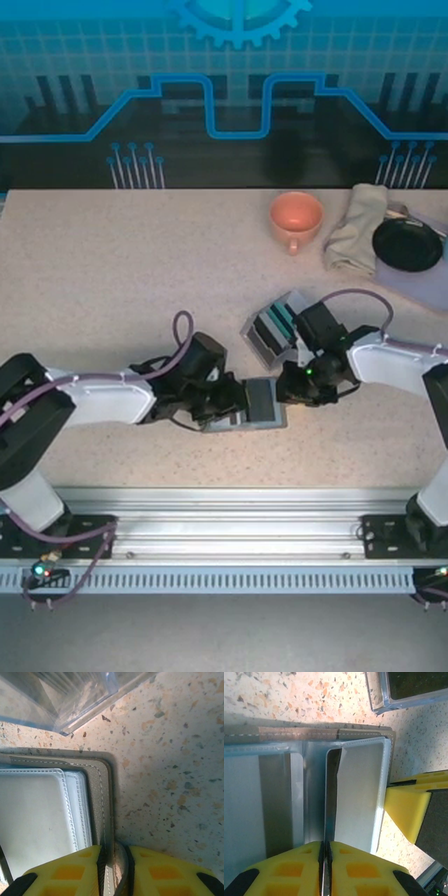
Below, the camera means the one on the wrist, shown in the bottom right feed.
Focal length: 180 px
In the direction the gripper is pointing, how far off is the whitish pocket at (358, 793)? (in inches) Return JSON.
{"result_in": 1.2}
Does the TCP fall short of the thin leaf at (324, 793) after 1 in along its heading? Return JSON.
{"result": false}
What's the horizontal offset of the whitish pocket at (358, 793) from the tool tip in this view? (in inches) Return JSON. Positive means right.
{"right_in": 0.8}
